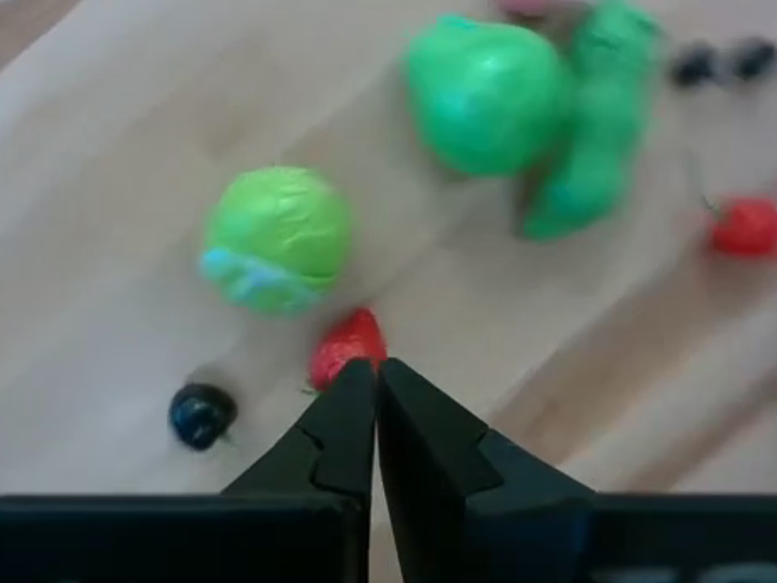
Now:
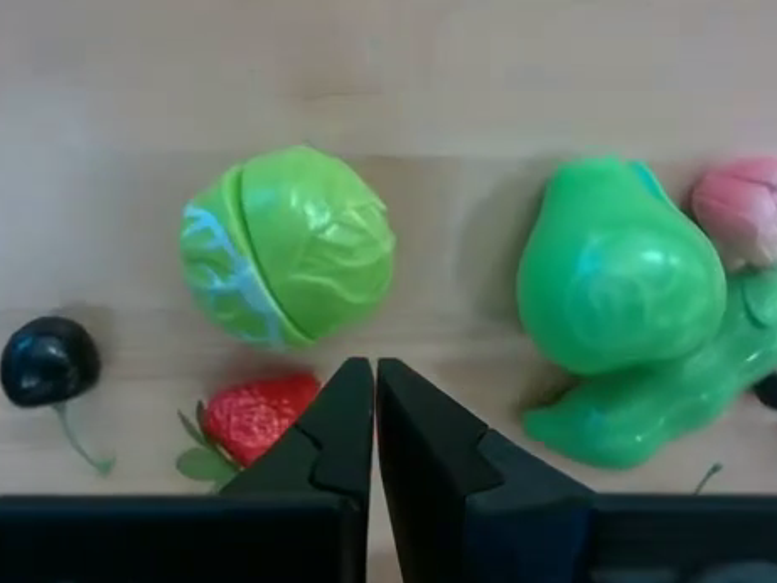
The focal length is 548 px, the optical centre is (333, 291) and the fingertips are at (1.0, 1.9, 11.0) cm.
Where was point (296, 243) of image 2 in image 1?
[268, 227]
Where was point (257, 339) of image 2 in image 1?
[295, 301]
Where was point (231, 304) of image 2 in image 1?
[260, 292]
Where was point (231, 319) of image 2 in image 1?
[269, 302]
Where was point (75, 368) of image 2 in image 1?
[217, 408]
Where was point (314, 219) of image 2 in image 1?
[267, 207]
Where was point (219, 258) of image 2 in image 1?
[234, 270]
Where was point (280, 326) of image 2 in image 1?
[299, 282]
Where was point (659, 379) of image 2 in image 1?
[584, 130]
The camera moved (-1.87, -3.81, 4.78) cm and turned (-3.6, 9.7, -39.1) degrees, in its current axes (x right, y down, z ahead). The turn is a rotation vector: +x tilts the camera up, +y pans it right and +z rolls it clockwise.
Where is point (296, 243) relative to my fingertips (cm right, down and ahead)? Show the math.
Match in image 1: (268, 227)
Lens distortion: small
Without the rotation = (268, 227) rotated by (3.6, -9.7, 39.1) degrees = (247, 133)
Shift in y = 133 - 243 = -110 px
Pixels from centre = 133 - 291 = -158 px
Depth = (focal length * move down - pixels from centre * move ahead) / shift = (548 * (-3.81) - (-158) * 4.78) / (-110) = (-2087.88 - (-755.24)) / (-110) = -1332.64 / (-110) = 12.1 cm
Right of the camera = (x - centre x) * depth / focal length = (296 - 333) * 12.1 / 548 = -0.8 cm
Down from the camera = (y - centre y) * depth / focal length = (243 - 291) * 12.1 / 548 = -1.1 cm
Offset = (right, down, depth) - fingertips = (-0.8, -1.1, 12.1) - (1.0, 1.9, 11.0) = (-1.8, -3.0, 1.1) cm
Between the fingers? no
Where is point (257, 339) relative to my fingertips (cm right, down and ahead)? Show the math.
Match in image 1: (295, 301)
Lens distortion: small
Without the rotation = (295, 301) rotated by (3.6, -9.7, 39.1) degrees = (221, 211)
Shift in y = 211 - 339 = -128 px
Pixels from centre = 211 - 291 = -80 px
Depth = (focal length * move down - pixels from centre * move ahead) / shift = (548 * (-3.81) - (-80) * 4.78) / (-128) = (-2087.88 - (-382.4)) / (-128) = -1705.48 / (-128) = 13.3 cm
Right of the camera = (x - centre x) * depth / focal length = (257 - 333) * 13.3 / 548 = -1.8 cm
Down from the camera = (y - centre y) * depth / focal length = (339 - 291) * 13.3 / 548 = 1.2 cm
Offset = (right, down, depth) - fingertips = (-1.8, 1.2, 13.3) - (1.0, 1.9, 11.0) = (-2.8, -0.7, 2.3) cm
Between the fingers? no
